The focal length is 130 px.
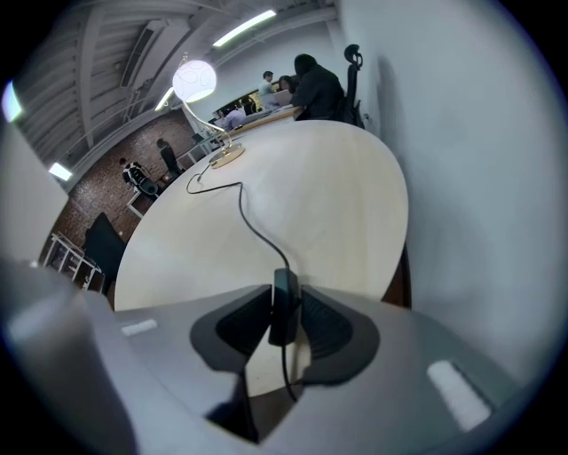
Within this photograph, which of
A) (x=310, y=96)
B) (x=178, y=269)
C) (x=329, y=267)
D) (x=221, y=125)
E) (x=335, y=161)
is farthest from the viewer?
(x=221, y=125)

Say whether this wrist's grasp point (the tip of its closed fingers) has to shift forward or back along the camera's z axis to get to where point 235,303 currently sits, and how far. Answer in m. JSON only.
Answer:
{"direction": "back", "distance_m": 0.034}

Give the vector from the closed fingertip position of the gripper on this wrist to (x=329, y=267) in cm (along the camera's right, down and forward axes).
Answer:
(4.8, -0.8, 1.2)

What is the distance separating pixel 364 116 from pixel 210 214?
2326 millimetres

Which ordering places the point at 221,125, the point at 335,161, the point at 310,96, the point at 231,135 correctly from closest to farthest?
the point at 335,161, the point at 310,96, the point at 231,135, the point at 221,125

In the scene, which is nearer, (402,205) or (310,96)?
(402,205)

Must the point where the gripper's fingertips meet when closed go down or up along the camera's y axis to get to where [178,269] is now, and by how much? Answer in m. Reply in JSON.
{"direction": "down", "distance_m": 0.029}

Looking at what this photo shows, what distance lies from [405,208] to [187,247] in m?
0.34

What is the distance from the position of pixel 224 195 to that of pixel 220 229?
0.354ft

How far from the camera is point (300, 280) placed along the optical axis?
119mm

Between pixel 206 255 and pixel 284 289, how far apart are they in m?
0.14

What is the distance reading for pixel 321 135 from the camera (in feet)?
1.13

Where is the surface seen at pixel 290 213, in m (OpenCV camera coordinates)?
(0.006, -0.009, 0.180)

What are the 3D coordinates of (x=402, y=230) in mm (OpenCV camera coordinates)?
(122, 11, 113)

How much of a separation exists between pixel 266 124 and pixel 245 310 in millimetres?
1177

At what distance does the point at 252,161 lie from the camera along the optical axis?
0.36 meters

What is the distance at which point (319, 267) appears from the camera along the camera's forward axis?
4.82 inches

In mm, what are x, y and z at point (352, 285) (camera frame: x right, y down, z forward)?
(57, 56, 101)

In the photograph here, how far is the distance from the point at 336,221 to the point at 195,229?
0.831 feet

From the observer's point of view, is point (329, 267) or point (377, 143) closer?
point (329, 267)

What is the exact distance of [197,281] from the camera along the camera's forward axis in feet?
0.51

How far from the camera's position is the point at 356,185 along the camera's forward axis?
176 mm

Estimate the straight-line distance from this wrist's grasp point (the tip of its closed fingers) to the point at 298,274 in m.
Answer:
0.03

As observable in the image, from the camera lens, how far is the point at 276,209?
19.5 centimetres

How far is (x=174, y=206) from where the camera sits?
375 millimetres

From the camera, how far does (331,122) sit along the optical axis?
418 mm

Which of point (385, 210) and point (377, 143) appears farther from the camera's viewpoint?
point (377, 143)
